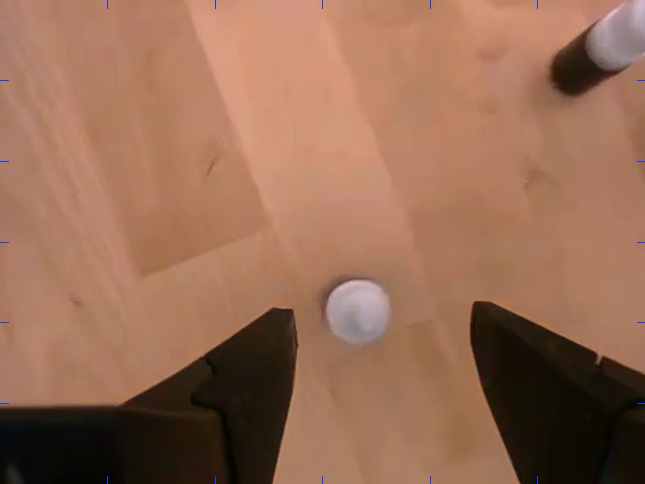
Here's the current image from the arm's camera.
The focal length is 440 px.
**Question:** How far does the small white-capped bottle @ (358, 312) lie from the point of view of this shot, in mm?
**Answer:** ~112 millimetres

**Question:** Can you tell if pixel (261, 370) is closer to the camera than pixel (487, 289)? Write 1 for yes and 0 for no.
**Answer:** 1

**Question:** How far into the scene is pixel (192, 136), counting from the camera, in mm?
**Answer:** ~154 millimetres

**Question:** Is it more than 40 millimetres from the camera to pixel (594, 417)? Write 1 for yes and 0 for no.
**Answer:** 1

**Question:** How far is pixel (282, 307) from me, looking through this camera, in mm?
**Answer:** ~152 millimetres

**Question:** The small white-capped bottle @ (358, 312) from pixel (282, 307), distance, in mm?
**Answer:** ~46 millimetres

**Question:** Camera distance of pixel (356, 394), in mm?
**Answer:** ~150 millimetres

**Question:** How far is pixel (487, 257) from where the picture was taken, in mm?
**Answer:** ~154 millimetres

